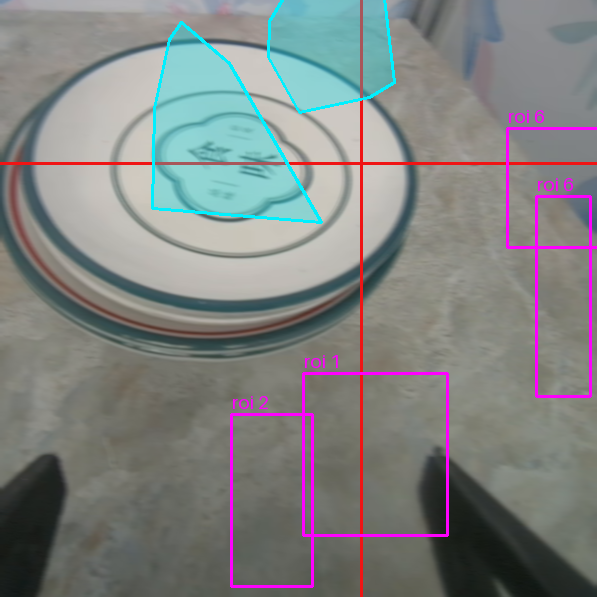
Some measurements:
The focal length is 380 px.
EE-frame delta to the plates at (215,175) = Left by 11 mm, up by 39 mm, forward by 123 mm.
